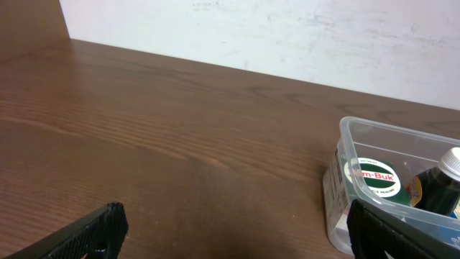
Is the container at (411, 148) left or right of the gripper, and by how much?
Right by 22.6 cm
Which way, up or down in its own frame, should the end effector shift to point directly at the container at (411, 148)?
Down
